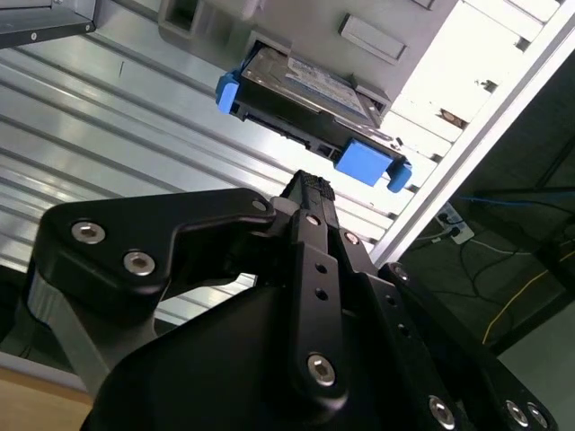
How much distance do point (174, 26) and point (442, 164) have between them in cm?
28.3

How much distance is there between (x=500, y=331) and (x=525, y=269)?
381mm

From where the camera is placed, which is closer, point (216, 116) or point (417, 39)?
point (417, 39)

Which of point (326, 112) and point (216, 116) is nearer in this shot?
point (326, 112)

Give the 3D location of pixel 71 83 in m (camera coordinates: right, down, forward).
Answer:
(-0.208, -0.125, 0.340)

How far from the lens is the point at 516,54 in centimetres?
31.2

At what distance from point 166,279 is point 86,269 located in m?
0.015

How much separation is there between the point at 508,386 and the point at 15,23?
31.4 cm

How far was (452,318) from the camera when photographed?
0.109 meters

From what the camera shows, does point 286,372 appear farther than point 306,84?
No

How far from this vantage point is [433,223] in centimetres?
135.7

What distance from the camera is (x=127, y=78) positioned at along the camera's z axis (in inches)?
13.23

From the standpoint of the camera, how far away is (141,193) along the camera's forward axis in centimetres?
40.5

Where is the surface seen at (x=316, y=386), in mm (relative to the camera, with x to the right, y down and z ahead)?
(5, 30, 62)

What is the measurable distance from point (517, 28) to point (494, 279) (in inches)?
56.61

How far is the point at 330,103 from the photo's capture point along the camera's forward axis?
0.212 metres

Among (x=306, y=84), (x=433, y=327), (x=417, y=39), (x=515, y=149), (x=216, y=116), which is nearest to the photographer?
(x=433, y=327)

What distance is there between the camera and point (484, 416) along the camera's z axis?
0.084 metres

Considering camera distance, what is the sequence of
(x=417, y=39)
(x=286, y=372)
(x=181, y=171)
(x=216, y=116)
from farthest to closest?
(x=181, y=171) → (x=216, y=116) → (x=417, y=39) → (x=286, y=372)

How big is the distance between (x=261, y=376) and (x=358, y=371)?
0.023 m

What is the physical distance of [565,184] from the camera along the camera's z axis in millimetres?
1245

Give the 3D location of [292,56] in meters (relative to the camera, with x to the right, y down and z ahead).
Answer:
(0.005, -0.131, 0.297)

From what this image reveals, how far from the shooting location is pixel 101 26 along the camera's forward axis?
0.313 metres
